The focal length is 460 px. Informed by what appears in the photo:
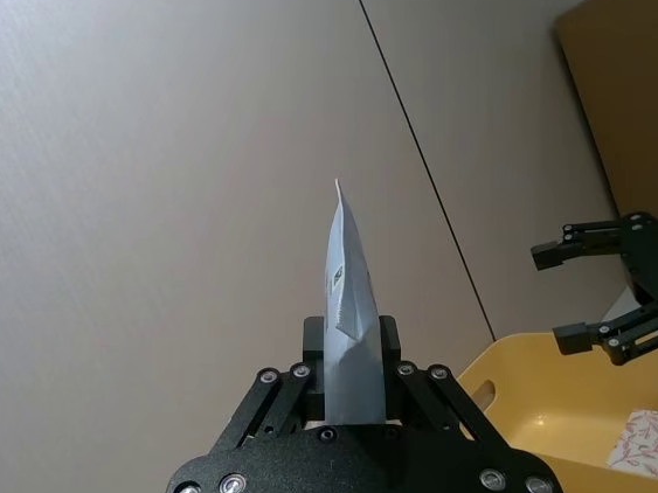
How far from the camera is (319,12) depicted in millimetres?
517

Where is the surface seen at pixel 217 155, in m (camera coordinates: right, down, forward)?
(-0.101, -0.083, 0.421)

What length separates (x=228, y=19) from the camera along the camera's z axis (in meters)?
0.448

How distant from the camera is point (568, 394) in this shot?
0.571 m

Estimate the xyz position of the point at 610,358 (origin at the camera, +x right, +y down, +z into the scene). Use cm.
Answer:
(16.1, 6.4, 25.9)

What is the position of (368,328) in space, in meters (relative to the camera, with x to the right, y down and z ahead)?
(0.013, 0.027, 0.152)

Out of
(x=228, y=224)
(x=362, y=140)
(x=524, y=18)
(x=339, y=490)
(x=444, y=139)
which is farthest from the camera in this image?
(x=524, y=18)

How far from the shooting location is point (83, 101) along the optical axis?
0.361 meters

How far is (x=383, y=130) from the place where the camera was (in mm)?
547

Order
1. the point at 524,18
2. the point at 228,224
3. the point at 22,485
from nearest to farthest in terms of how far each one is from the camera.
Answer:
the point at 22,485 → the point at 228,224 → the point at 524,18

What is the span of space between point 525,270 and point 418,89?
30.5 cm

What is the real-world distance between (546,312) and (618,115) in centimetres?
39.9

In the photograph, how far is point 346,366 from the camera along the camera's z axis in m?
0.150

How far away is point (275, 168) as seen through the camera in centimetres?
45.4

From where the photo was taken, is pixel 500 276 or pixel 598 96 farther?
pixel 598 96

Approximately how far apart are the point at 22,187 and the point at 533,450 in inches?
23.59

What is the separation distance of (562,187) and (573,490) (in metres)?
0.539

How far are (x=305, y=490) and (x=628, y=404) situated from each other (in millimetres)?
545

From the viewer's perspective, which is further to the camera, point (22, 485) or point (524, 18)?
point (524, 18)

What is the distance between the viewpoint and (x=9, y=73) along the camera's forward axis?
1.099ft

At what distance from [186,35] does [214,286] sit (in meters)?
0.232

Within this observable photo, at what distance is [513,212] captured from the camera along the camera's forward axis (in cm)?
67.6

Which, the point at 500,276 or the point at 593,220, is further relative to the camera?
the point at 593,220
